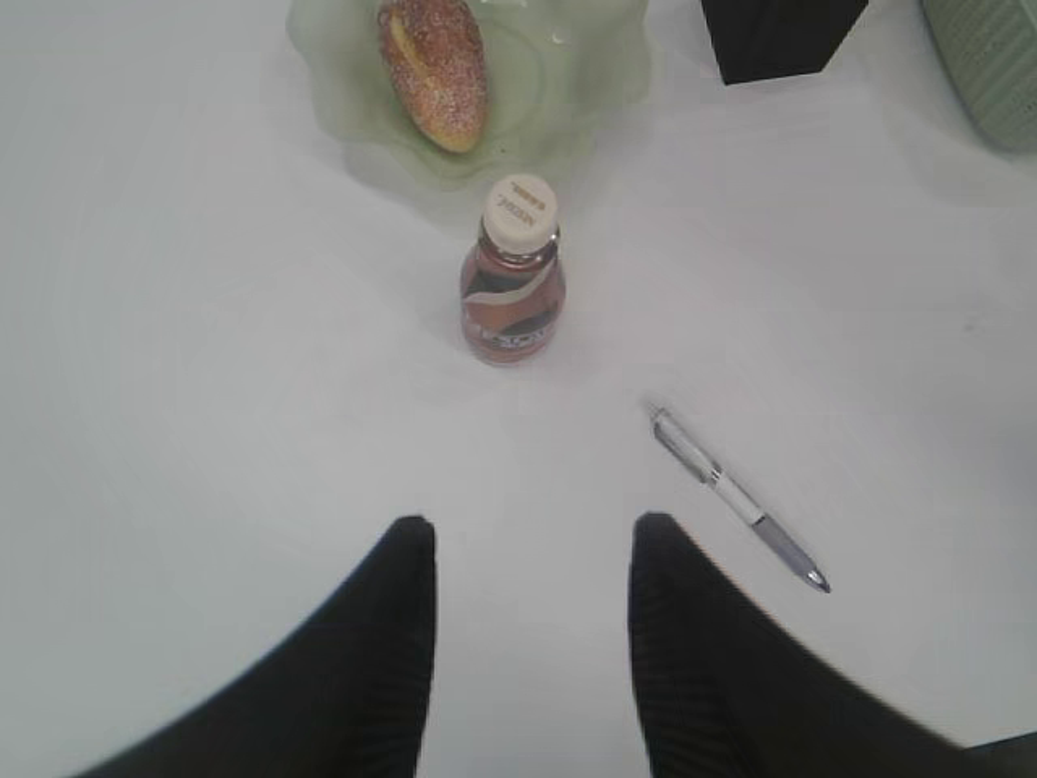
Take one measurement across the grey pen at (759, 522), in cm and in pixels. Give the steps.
Real span ≈ 14.2 cm
Edge pixels: (650, 412), (828, 591)
Span in pixels = √((828 - 650)² + (591 - 412)²) = 252 px
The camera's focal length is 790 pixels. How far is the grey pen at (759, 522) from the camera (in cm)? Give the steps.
Depth = focal length × real span / span in pixels = 790 × 14.2 / 252 = 44.5 cm
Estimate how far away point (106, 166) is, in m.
0.507
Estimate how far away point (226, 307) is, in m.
0.487
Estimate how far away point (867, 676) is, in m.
0.450
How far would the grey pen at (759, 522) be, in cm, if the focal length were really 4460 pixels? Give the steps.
Depth = focal length × real span / span in pixels = 4460 × 14.2 / 252 = 251.3 cm
